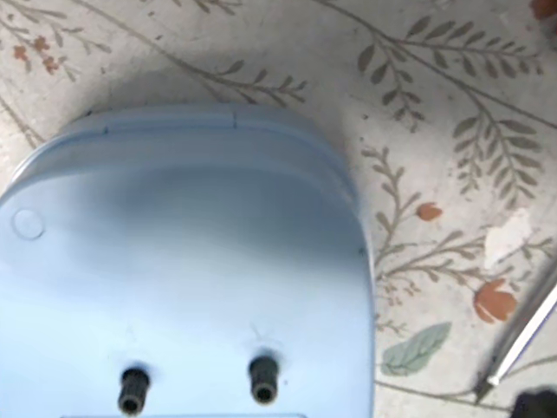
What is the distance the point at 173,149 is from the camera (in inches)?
4.98

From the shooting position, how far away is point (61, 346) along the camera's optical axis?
0.137 m

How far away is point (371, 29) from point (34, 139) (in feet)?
0.321

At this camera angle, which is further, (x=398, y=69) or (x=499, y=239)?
(x=499, y=239)

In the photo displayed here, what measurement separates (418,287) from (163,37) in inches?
3.92

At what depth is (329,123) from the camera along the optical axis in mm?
160

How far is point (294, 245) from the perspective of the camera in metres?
0.128

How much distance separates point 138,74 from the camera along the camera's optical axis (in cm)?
15.4

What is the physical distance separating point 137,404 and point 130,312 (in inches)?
0.76

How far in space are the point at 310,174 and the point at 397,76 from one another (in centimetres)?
4.7

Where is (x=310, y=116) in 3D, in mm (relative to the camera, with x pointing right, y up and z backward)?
(8, 24, -159)

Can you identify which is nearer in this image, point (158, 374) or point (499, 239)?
point (158, 374)

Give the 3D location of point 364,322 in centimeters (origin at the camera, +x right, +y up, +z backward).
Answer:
(1.8, -2.2, -13.7)

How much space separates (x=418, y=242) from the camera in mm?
174

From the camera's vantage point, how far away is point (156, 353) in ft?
0.454

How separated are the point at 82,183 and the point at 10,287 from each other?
0.029 metres

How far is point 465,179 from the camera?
6.58 inches

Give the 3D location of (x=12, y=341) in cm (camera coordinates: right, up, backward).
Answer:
(-6.1, -2.7, -13.7)

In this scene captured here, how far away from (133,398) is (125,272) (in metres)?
0.026

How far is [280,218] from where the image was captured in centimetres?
12.6
